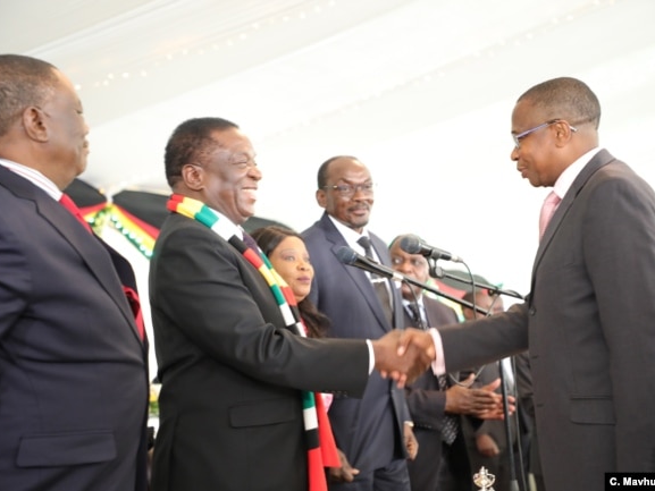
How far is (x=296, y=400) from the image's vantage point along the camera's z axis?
10.8ft

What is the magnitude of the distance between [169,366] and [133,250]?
13.7 ft

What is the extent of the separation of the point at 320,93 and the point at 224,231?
347cm

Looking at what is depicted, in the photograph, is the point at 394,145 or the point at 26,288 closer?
the point at 26,288

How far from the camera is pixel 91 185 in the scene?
6813 millimetres

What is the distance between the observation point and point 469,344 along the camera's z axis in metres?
3.75

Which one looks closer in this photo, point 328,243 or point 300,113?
point 328,243

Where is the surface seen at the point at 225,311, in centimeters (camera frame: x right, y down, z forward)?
(-38, 24, 314)

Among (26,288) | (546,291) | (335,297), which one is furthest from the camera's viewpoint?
(335,297)

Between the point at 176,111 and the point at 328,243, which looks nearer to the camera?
the point at 328,243

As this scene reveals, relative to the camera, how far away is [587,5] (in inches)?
252

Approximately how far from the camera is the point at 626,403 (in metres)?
2.81

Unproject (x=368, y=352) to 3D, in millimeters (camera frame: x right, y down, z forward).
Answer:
(158, 412, 3281)

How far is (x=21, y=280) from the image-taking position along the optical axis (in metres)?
2.37

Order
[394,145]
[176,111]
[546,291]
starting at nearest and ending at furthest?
[546,291] < [176,111] < [394,145]

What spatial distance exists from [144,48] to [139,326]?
297 cm

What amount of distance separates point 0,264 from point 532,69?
5.60 m

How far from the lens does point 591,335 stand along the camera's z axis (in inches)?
118

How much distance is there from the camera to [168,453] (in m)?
3.17

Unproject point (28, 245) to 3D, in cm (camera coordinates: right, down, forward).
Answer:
(-84, 0, 242)

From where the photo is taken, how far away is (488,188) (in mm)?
9134

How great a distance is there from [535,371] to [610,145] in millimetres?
5939

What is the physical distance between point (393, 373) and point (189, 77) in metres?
3.23
